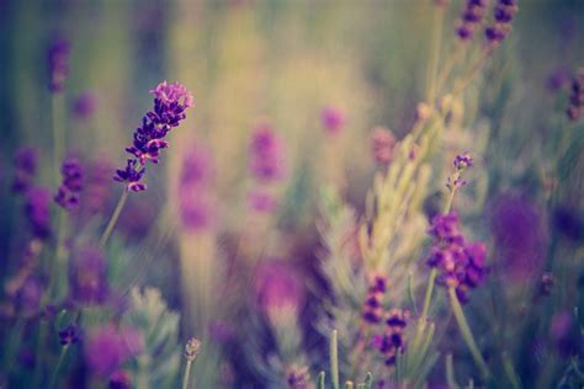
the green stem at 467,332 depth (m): 0.311
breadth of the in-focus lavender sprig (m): 0.013
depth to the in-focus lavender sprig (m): 0.311
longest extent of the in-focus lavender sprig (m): 0.046
